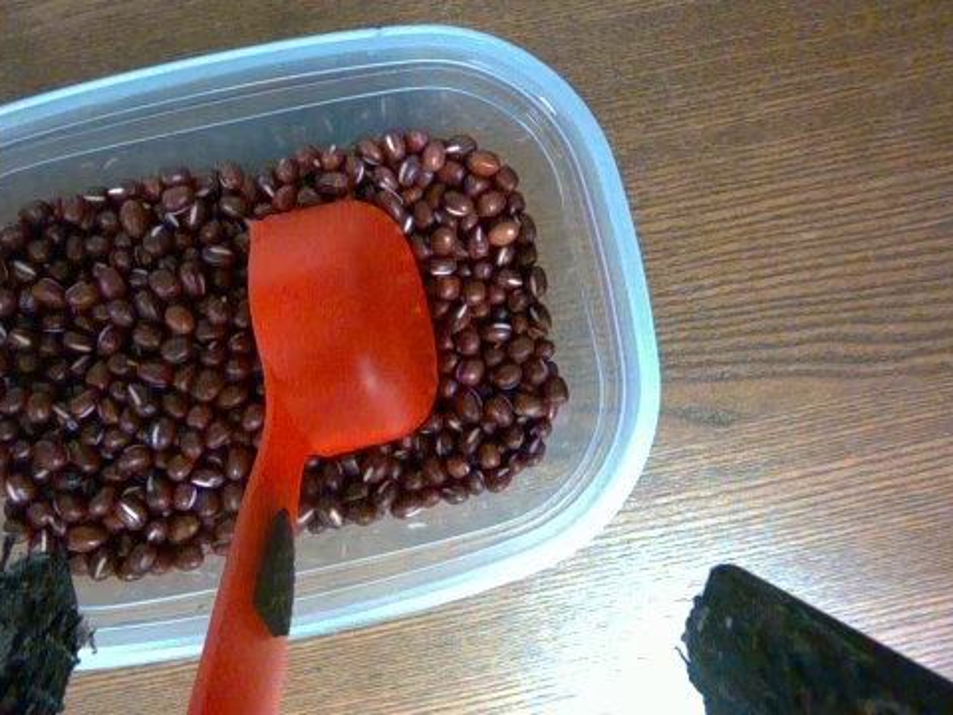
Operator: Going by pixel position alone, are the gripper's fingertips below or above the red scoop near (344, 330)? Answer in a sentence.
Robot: In the shot, the gripper's fingertips are below the red scoop near (344, 330).
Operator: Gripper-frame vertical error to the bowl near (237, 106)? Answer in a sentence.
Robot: The up/down move of the end effector in its own frame that lines it up with the bowl near (237, 106) is 2.5 in up.
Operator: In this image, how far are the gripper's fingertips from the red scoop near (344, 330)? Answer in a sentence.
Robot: The distance separating the red scoop near (344, 330) from the fingertips is 2.3 in.
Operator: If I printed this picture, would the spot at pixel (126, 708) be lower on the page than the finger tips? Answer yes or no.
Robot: Yes.
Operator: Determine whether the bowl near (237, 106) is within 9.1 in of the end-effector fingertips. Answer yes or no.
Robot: yes
